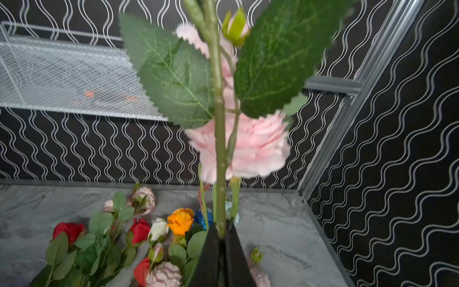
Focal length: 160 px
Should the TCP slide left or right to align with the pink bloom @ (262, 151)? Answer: right
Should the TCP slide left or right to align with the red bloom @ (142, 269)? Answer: left
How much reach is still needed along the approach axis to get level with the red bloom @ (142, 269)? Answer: 4.8 inches
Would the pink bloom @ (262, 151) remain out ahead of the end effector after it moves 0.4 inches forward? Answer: yep
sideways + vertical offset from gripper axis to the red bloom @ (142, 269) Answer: 6.2 inches to the left, 11.2 inches down
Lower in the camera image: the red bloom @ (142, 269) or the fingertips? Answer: the red bloom @ (142, 269)
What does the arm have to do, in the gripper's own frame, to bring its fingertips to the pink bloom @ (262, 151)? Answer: 1.0 inches to the right, 1.5 inches up, 0.9 inches forward
